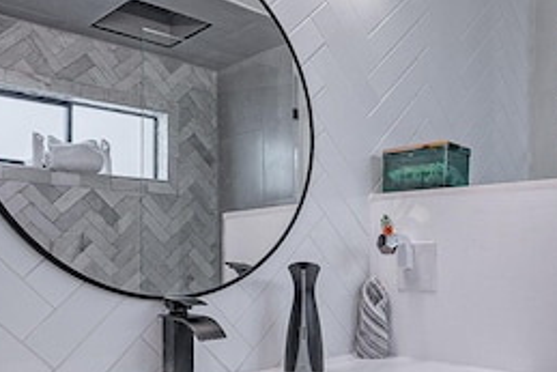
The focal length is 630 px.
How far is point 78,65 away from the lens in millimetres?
1384

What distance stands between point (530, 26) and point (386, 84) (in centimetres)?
99

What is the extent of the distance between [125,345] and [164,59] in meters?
0.63

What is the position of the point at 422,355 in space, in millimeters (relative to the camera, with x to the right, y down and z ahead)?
(397, 467, 1657)

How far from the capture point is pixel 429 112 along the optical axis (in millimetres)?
2088

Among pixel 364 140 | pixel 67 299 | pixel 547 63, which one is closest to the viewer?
pixel 67 299

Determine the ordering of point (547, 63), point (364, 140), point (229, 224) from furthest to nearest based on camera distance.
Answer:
point (547, 63) → point (364, 140) → point (229, 224)

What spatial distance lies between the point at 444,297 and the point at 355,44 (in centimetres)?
79

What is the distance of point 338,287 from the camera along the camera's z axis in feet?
5.76

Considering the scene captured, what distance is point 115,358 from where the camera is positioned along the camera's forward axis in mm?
1347

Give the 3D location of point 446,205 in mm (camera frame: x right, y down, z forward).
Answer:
(452, 52, 1652)

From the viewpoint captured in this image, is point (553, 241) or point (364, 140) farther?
point (364, 140)

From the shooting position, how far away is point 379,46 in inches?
77.2

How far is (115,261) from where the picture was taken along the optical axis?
4.50 feet

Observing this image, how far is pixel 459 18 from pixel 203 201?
1.25m

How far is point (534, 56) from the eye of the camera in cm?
254

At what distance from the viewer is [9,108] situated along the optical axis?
1289 mm

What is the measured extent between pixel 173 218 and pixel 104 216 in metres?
0.15

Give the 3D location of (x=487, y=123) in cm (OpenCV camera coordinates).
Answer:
(79, -23, 232)

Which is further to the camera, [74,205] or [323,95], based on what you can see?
[323,95]

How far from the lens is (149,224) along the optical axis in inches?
56.2

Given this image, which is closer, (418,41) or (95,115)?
(95,115)

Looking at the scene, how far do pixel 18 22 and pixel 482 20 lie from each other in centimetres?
163
